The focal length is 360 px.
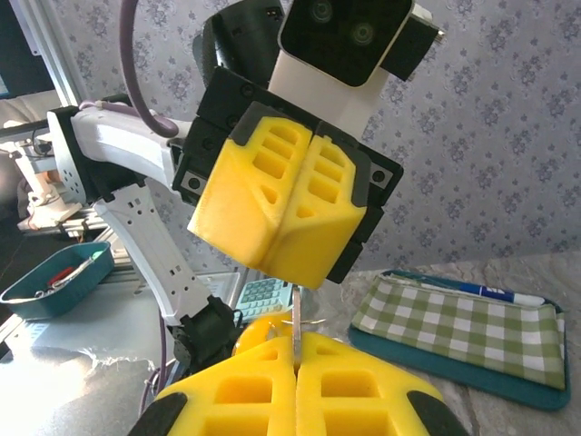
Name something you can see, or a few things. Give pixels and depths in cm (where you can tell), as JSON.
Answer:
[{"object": "thin wire keyring", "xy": [318, 321]}, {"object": "key", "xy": [295, 309], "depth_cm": 9.0}, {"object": "green checked pouch", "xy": [454, 327], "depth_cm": 57.9}]

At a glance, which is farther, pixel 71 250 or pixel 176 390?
pixel 71 250

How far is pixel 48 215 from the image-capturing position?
1249mm

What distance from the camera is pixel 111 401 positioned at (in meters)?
0.565

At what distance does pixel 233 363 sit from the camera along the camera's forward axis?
7.5cm

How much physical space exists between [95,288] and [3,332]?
195mm

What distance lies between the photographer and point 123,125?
35.3 cm

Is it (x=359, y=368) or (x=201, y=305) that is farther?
(x=201, y=305)

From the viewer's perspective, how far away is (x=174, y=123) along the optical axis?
1.105 feet

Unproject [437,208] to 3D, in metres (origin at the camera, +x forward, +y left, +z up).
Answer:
(0.756, -0.311, 0.021)

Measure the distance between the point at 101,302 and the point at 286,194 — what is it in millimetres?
852

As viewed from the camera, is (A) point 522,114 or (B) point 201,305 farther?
(A) point 522,114

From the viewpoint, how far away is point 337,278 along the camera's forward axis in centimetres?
18.0

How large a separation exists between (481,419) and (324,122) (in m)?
0.480

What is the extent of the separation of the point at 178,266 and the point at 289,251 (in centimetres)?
42.8

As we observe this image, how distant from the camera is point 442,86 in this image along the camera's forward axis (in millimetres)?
644

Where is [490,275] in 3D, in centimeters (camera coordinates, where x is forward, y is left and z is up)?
(69.1, -39.1, -11.2)

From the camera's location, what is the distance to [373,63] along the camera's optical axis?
0.147 metres
